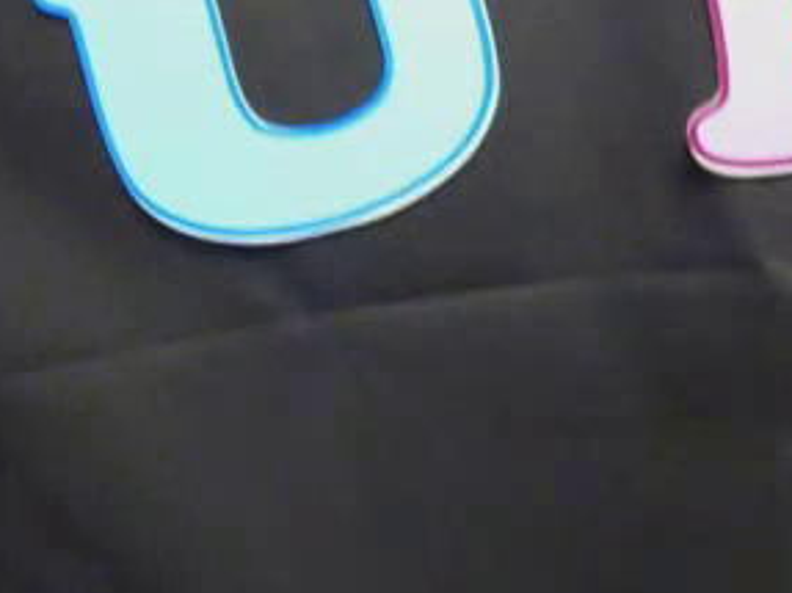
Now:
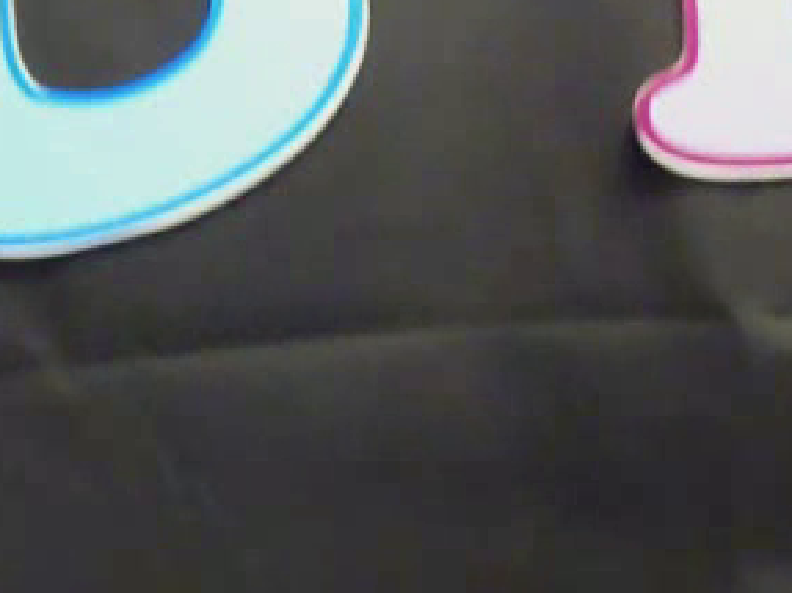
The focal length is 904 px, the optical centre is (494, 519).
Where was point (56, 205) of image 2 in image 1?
[291, 206]
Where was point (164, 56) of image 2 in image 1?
[356, 99]
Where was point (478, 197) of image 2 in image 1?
[587, 195]
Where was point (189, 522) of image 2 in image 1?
[397, 423]
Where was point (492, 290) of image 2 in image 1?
[601, 258]
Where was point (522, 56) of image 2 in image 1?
[609, 93]
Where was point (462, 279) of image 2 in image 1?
[579, 252]
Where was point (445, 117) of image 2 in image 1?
[559, 139]
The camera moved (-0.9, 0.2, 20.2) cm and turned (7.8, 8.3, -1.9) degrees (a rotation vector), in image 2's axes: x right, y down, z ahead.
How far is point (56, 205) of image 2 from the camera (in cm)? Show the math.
Same point in image 1: (291, 206)
Lens distortion: too large to triangulate
Depth by eye: about 38.7 cm
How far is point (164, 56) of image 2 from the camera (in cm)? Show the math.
Same point in image 1: (356, 99)
Lens distortion: too large to triangulate
Depth by eye: about 36.0 cm
